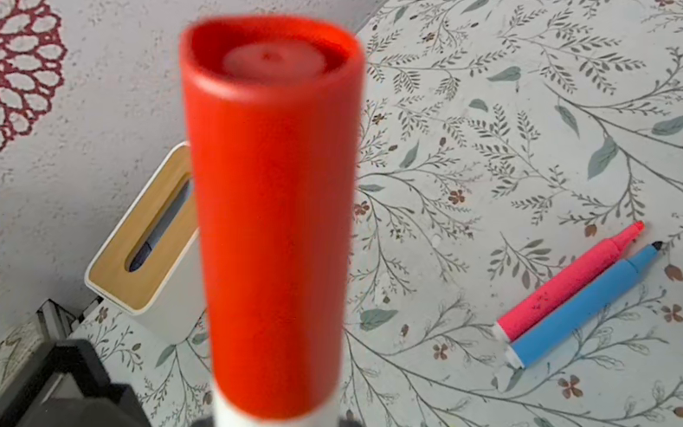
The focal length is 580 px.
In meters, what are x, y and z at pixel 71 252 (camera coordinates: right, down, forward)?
(-0.333, 0.042, 0.691)

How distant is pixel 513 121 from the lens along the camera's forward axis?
531mm

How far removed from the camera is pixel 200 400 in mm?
521

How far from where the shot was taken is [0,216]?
0.621 metres

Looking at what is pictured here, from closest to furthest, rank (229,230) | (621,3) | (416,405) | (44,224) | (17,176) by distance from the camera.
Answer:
1. (229,230)
2. (416,405)
3. (621,3)
4. (17,176)
5. (44,224)

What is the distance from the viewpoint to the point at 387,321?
0.482m

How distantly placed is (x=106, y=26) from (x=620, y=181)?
1.686ft

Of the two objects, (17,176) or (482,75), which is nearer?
(482,75)

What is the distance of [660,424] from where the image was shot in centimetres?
37.1

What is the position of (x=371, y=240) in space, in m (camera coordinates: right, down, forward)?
(0.023, 0.018, 0.531)

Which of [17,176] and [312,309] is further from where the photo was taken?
[17,176]

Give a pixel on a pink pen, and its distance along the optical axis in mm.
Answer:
[569,278], 421 mm

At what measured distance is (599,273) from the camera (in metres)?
0.422

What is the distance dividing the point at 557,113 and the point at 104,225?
524 mm

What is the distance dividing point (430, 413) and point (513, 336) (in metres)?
0.075

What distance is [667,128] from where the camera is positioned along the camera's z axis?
46.2 centimetres

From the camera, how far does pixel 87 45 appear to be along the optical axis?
59.5 centimetres

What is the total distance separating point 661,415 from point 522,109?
0.252m
